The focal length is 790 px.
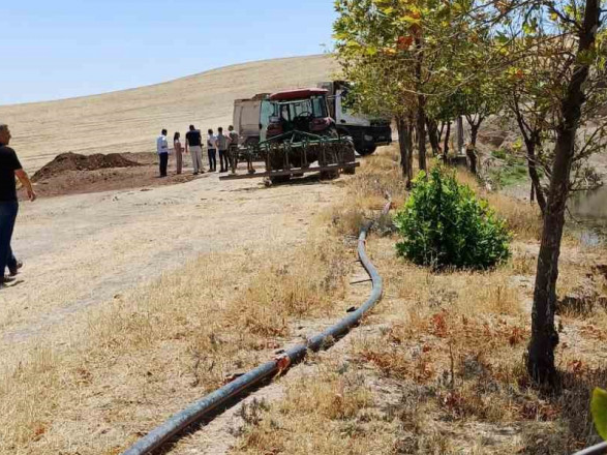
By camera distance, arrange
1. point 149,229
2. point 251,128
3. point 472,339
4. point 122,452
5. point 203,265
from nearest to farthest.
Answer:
point 122,452 → point 472,339 → point 203,265 → point 149,229 → point 251,128

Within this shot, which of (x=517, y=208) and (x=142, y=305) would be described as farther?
(x=517, y=208)

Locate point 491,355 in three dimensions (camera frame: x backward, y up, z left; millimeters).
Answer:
(-6950, -1132, -1667)

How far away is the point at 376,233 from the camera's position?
13.1 meters

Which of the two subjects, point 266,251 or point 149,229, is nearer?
point 266,251

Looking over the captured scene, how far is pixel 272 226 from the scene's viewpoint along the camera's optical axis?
14055mm

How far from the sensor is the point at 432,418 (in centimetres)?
556

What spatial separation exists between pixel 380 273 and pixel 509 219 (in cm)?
613

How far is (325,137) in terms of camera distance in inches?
959

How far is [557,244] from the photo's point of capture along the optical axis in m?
6.32

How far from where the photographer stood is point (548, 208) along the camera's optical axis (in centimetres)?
631

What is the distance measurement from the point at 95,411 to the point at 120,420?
0.27 m

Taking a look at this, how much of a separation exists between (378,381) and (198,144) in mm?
24574

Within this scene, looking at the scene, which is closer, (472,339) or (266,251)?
(472,339)

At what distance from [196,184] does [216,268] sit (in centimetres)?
1568

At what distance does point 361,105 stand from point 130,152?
25044 mm

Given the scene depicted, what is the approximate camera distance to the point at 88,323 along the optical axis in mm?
7841

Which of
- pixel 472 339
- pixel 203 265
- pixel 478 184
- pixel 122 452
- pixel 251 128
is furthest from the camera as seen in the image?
pixel 251 128

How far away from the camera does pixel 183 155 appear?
41081mm

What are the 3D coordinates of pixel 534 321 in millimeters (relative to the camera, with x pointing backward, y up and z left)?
(-6463, -774, -1905)

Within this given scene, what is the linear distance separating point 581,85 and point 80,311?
5.64 m

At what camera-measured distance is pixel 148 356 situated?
6731 mm

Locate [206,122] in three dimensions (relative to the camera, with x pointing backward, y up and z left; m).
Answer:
(-63.49, 8.32, 7.69)
